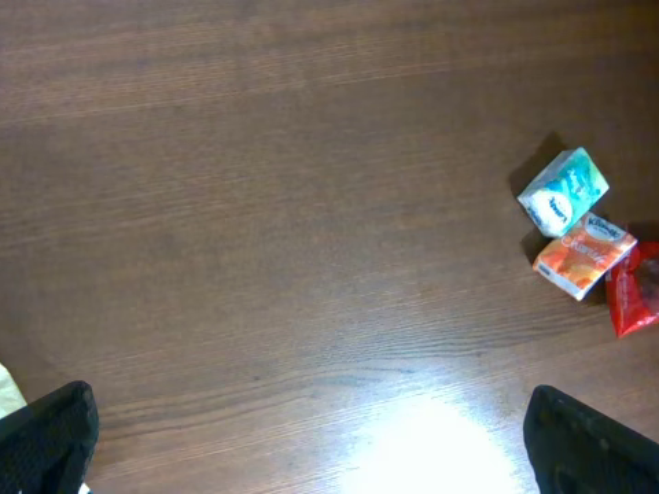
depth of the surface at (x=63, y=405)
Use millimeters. 81
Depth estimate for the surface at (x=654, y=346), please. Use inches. 19.1
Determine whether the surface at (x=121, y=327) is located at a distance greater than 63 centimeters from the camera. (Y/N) N.
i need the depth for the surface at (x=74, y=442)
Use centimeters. 8.5
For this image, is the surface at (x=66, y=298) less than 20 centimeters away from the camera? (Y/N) N.
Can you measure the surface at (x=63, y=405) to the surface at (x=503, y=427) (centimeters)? 44.7
